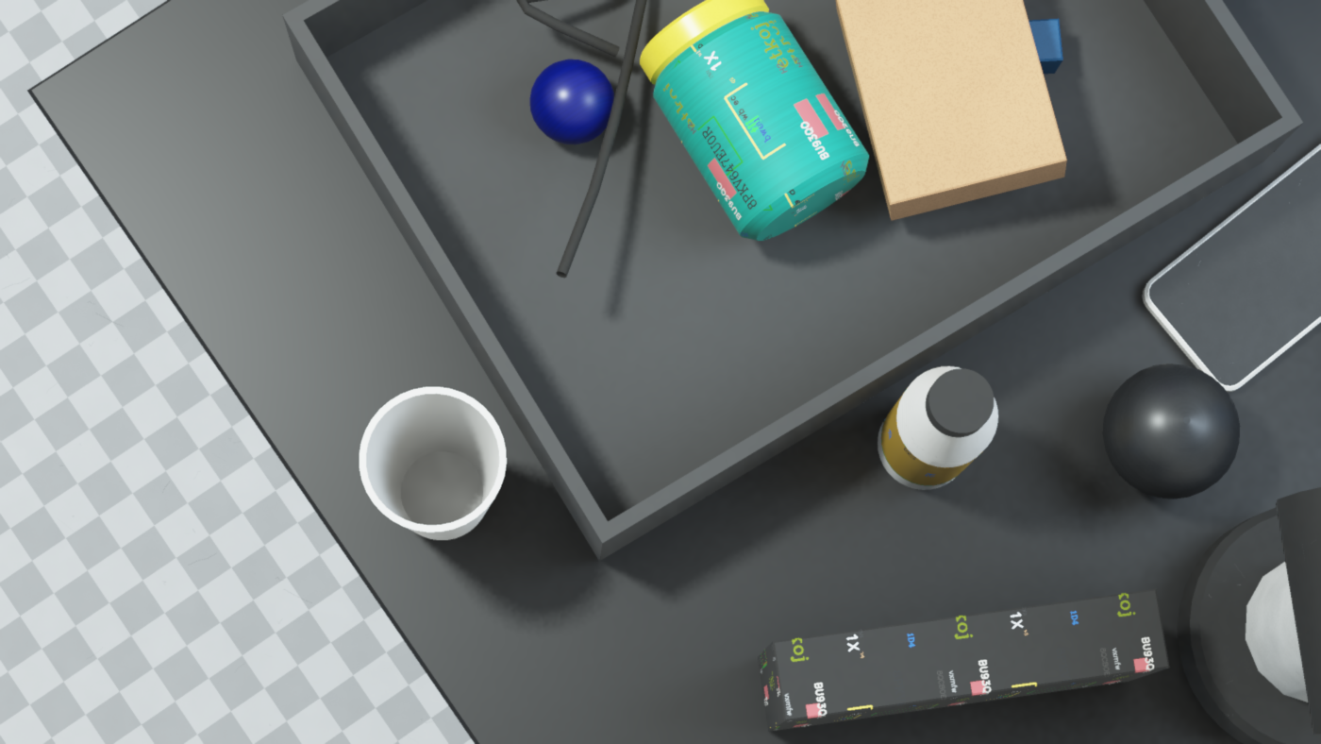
- What's the depth to the box located at (961,660) in meters? Tell me briefly.
- Maybe 1.26 m.
- What distance separates the spot at pixel (946,675) from the camera in meters? Tell me briefly.
- Looks like 1.26 m.
- Tell me how far into the scene the cup located at (433,462) sits, measured from the camera. In meters, please. Answer in a sentence.
- The depth is 1.36 m.
- What's the camera depth reading for the jar located at (753,115) in meters? Answer in a sentence.
- The jar located at (753,115) sits about 1.32 m away.
- How far is the ball located at (572,101) from me, looking through this camera in meters? Tell me briefly.
- Roughly 1.35 m.
- closer one? the spot at pixel (84,20) / the spot at pixel (675,470)
Tell me briefly.
- The spot at pixel (675,470).
- At what distance from the camera does the spot at pixel (920,429) appear in meters? Tell me briefly.
- 1.27 m or so.
- what depth is the spot at pixel (1214,163) at
In meters, please. Tell me briefly.
- 1.33 m from the camera.
